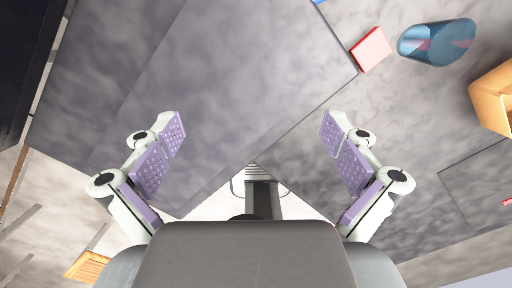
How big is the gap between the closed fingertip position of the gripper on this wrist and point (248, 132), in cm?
24.3

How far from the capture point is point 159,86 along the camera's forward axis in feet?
1.076

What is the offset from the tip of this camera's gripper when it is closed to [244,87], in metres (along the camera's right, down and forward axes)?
(-0.018, -0.087, 0.192)

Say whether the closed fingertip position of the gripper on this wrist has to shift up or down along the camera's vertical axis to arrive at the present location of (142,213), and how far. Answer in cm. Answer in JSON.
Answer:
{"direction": "down", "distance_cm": 4.4}

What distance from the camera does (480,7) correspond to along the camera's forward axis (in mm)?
289

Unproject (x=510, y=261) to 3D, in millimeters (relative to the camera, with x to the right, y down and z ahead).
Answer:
(3246, 1499, 2302)

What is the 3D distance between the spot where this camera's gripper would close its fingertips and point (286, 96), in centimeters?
22.3

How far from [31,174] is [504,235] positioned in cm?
459.6

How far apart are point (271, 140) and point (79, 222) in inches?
92.66

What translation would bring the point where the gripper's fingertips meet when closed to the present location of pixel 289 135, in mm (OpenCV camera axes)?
(79, -3, 273)

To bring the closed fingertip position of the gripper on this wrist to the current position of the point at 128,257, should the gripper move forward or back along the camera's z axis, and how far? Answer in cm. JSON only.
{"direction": "back", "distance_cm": 9.4}

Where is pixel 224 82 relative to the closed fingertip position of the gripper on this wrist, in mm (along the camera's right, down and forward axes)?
(-54, -94, 186)

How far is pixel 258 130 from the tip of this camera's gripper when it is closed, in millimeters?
240

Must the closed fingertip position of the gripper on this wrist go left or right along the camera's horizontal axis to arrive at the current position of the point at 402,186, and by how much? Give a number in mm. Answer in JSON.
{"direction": "right", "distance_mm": 66}

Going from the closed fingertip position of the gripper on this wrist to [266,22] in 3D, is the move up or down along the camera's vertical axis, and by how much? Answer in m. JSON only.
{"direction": "up", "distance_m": 0.171}

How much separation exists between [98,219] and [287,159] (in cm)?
216.5

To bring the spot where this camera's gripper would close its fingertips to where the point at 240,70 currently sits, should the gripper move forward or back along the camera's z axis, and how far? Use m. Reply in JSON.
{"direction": "forward", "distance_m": 0.176}

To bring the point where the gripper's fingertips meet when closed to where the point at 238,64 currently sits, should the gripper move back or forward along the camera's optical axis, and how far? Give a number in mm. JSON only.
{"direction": "forward", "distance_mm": 171}

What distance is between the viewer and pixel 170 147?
4.70 inches

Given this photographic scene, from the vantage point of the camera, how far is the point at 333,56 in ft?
1.012
